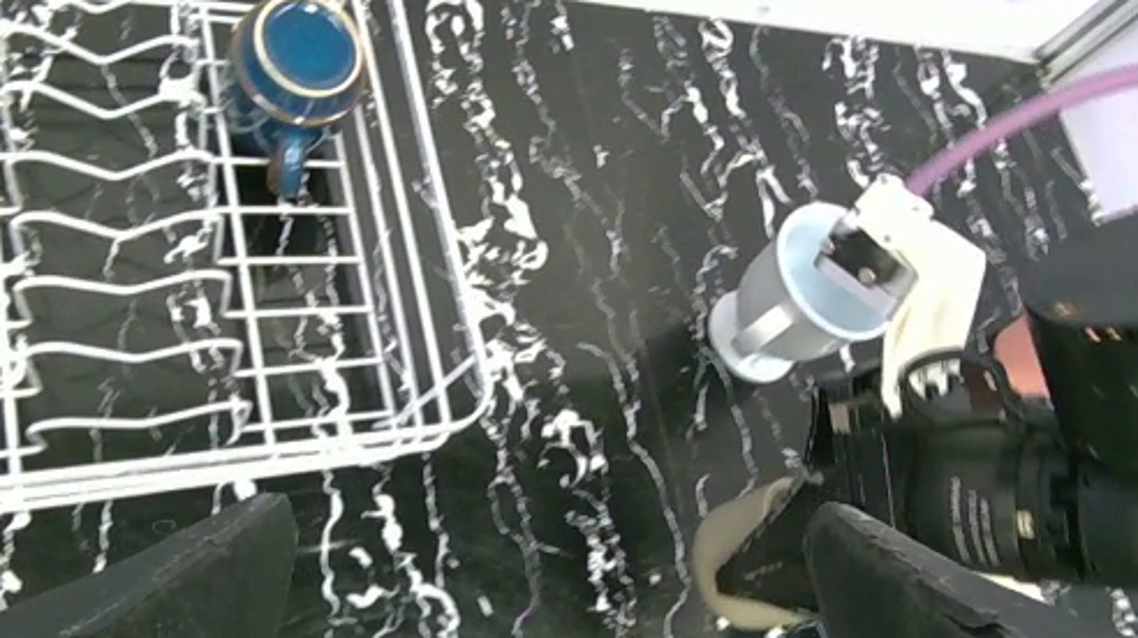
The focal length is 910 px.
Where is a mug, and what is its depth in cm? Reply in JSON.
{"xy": [294, 79], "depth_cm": 41.8}
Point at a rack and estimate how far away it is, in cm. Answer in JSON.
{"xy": [79, 310], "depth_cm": 44.3}
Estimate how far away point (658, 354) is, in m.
0.568
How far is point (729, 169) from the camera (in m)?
0.647
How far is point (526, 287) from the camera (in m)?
0.547
